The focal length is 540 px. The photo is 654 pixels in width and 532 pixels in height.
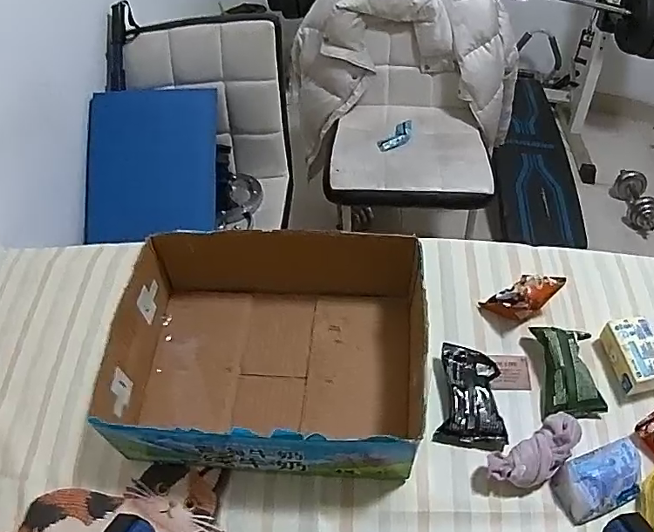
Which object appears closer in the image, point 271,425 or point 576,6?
point 271,425

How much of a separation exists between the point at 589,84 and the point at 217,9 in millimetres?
1525

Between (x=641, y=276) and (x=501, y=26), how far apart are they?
93.3 cm

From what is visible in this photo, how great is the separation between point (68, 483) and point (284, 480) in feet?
0.885

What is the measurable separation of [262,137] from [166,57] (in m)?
0.312

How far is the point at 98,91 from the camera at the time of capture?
44.12 inches

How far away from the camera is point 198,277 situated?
2.302ft

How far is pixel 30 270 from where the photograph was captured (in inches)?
30.68

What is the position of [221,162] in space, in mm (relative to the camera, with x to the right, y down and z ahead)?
(-261, -261, 1295)

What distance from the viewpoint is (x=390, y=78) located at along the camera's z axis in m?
1.491

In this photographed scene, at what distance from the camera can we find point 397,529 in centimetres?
50.4

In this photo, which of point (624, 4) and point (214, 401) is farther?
point (624, 4)

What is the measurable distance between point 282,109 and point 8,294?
750mm

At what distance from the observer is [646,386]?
1.879 ft

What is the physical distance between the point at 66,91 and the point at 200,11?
897 millimetres

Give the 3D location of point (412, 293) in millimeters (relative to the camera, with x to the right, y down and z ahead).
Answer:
(107, 34, 664)

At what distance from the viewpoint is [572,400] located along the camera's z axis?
565 mm

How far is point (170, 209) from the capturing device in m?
1.131

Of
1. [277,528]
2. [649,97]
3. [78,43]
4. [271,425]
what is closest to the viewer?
[277,528]

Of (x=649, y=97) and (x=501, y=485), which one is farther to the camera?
(x=649, y=97)

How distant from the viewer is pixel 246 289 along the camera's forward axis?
0.709 meters

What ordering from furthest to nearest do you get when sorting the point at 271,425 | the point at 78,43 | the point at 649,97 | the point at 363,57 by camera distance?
the point at 649,97
the point at 363,57
the point at 78,43
the point at 271,425

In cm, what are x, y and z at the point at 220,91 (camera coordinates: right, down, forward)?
(-25.7, -42.2, 121.1)
